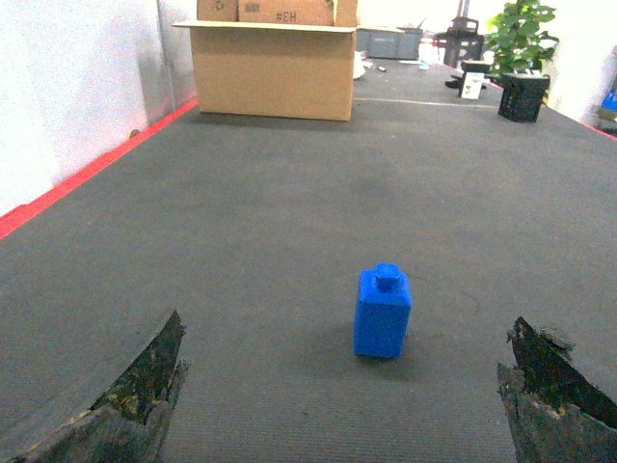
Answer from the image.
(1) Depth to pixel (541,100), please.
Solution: about 124.1 centimetres
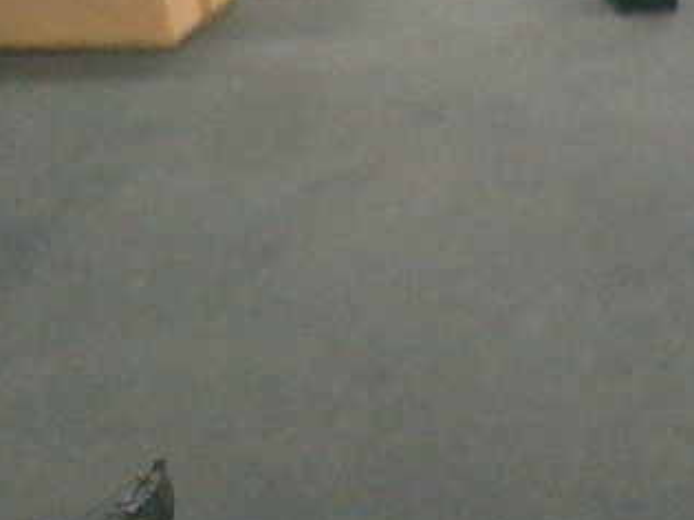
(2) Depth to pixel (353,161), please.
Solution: about 76.8 centimetres
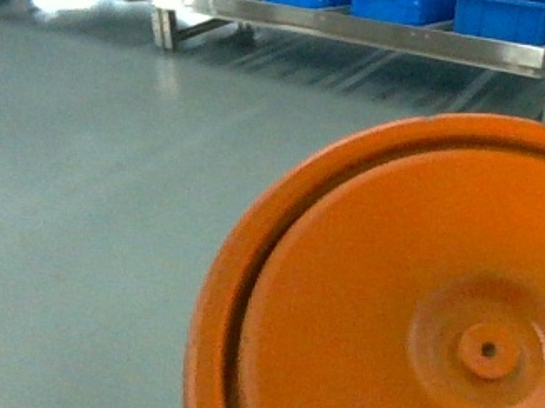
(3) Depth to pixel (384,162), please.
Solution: about 7.1 centimetres
